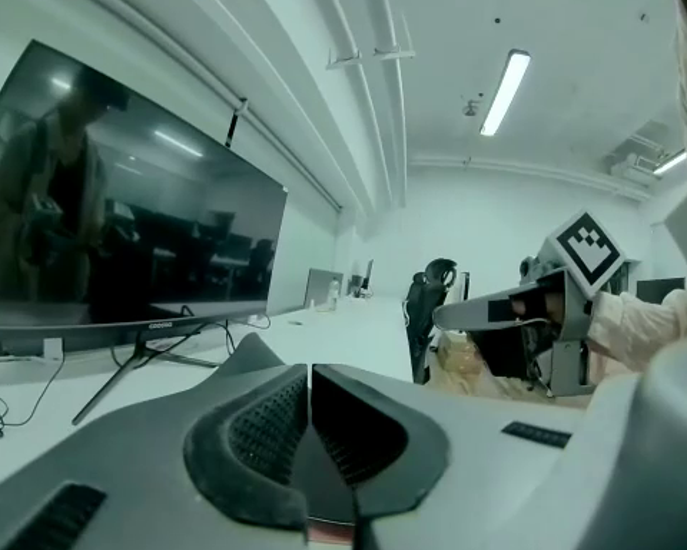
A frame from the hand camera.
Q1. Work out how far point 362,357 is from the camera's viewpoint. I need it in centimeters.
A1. That's 67.2 cm.

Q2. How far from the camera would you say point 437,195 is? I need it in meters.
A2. Maybe 3.123 m.

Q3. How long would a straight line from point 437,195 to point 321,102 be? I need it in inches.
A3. Approximately 101.2 in.

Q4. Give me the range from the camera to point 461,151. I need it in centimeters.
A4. Close to 289.1 cm.

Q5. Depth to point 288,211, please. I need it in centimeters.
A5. That's 144.7 cm.

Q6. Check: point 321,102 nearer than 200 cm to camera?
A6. yes

